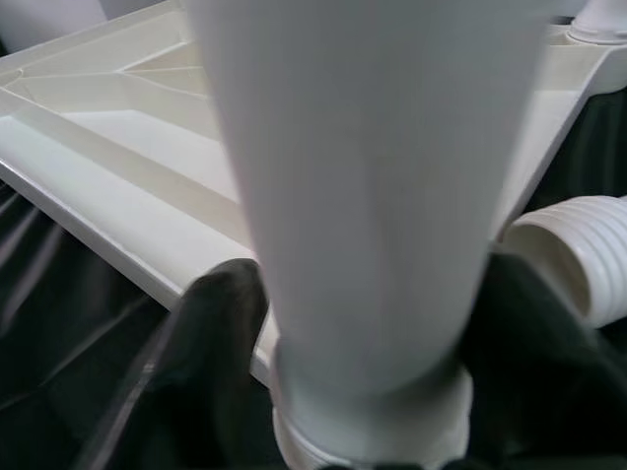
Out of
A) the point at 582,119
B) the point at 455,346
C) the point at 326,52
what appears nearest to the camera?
the point at 326,52

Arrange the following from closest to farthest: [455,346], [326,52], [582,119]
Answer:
[326,52], [455,346], [582,119]

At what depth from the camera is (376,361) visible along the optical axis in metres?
0.06

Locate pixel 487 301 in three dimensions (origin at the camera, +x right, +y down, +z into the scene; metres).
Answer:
(0.027, 0.010, 0.063)

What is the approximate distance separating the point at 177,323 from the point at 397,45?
52mm

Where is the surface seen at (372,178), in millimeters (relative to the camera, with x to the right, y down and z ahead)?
(8, -8, 55)

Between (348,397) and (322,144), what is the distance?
4.4cm

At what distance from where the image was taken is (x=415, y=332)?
60mm

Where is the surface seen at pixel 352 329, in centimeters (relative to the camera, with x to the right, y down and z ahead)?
(0.6, 1.4, 6.0)

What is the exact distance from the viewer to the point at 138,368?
0.06 meters

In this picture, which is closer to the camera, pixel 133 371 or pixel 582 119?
pixel 133 371

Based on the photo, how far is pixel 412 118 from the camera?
0.168 feet

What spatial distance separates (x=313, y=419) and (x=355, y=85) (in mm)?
61

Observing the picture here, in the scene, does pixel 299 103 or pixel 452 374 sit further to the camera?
pixel 452 374

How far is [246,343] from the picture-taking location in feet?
0.23

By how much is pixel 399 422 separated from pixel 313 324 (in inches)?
1.07

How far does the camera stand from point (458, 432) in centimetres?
7.9

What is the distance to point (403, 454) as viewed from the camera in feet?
0.24

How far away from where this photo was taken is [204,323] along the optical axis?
2.52 inches

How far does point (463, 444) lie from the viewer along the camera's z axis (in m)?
0.08

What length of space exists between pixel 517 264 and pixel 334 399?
1.54 inches

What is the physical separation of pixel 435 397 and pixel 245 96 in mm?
60

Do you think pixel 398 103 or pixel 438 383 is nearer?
pixel 398 103
